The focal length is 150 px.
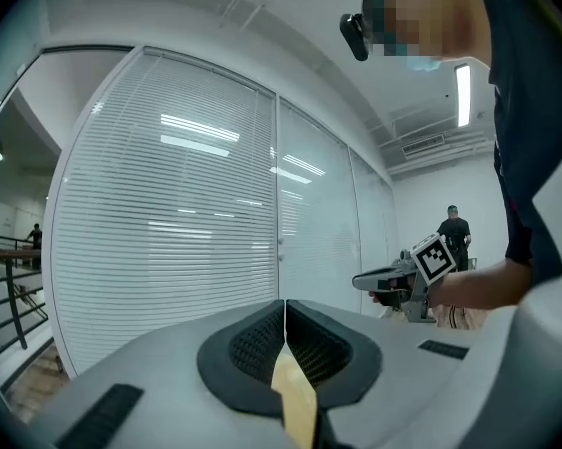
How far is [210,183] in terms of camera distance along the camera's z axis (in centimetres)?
72.2

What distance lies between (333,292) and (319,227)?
0.577m

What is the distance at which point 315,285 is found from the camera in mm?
1057

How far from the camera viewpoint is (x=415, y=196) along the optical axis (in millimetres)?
2792

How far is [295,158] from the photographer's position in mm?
1115

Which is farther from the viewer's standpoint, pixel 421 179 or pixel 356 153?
pixel 421 179

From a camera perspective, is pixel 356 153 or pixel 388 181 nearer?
pixel 356 153

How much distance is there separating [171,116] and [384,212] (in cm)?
301.5

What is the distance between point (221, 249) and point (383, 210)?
2.675 metres

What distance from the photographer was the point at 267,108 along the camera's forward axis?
1.028m

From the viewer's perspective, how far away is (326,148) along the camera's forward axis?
1.427 m

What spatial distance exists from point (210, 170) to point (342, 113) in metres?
2.190

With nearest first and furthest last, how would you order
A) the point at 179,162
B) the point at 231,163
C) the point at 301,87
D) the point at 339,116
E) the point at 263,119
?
1. the point at 179,162
2. the point at 231,163
3. the point at 263,119
4. the point at 301,87
5. the point at 339,116

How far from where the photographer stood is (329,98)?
1706 millimetres

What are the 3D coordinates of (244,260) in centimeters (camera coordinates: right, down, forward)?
(-19.3, 19.1, 77.4)

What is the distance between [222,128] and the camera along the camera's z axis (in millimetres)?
792

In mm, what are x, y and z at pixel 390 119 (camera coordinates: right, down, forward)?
(2069, -2018, 2148)

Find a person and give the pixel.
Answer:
[454, 232]
